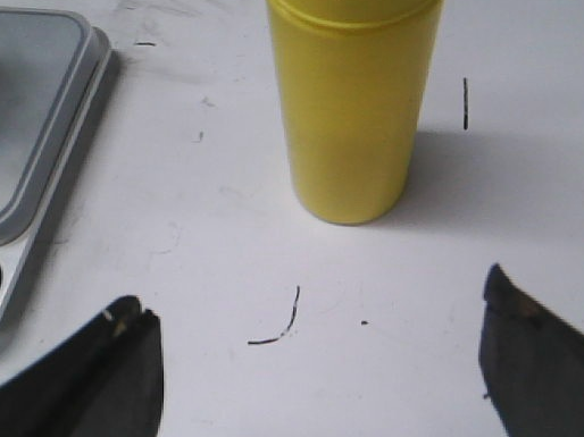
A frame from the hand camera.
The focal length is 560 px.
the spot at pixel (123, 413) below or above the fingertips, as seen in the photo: Below
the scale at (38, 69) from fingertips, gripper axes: Left 0.15 metres / up 0.02 metres / forward 0.22 metres
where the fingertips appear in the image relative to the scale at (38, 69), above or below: Below
